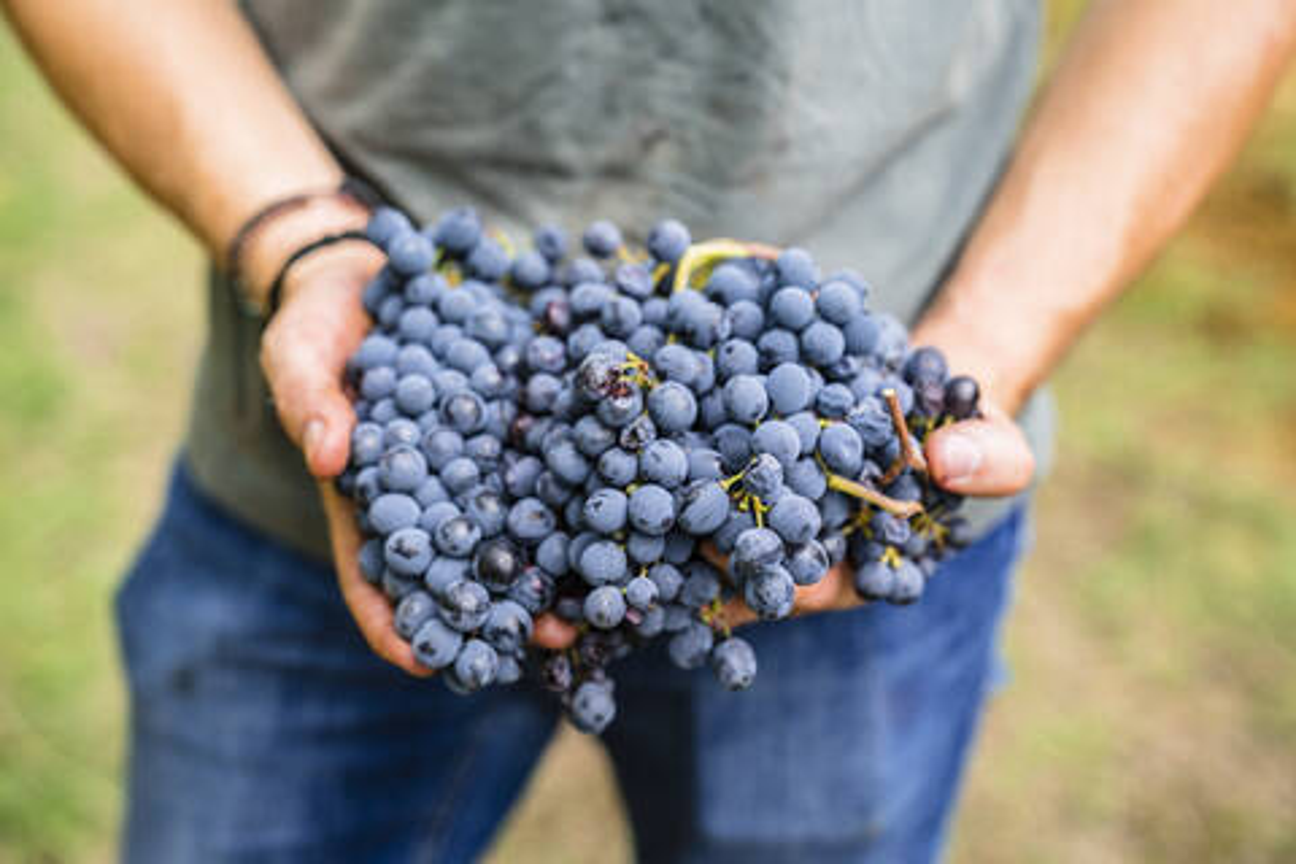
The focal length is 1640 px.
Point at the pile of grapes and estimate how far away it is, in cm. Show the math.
Location: (630, 446)
Opposite edges: (355, 446), (976, 414)
Span in pixels = sqrt((976 - 355)^2 + (446 - 414)^2) = 622 px
Physical span: about 18.8 cm
Distance = focal length * physical span / span in pixels = 1640 * 18.8 / 622 = 49.6 cm
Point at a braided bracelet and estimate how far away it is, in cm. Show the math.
Location: (301, 255)
Opposite edges: (265, 298), (360, 230)
Span in pixels = sqrt((360 - 265)^2 + (298 - 230)^2) = 117 px
Physical span: about 4.0 cm
Distance = focal length * physical span / span in pixels = 1640 * 4.0 / 117 = 56.1 cm
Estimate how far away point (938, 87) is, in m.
0.573
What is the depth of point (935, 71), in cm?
57.1
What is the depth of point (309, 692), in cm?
62.9
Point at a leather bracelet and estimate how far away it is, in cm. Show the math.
Location: (276, 211)
Opposite edges: (225, 271), (360, 179)
Span in pixels = sqrt((360 - 225)^2 + (271 - 179)^2) = 163 px
Physical span: about 5.8 cm
Distance = focal length * physical span / span in pixels = 1640 * 5.8 / 163 = 58.4 cm
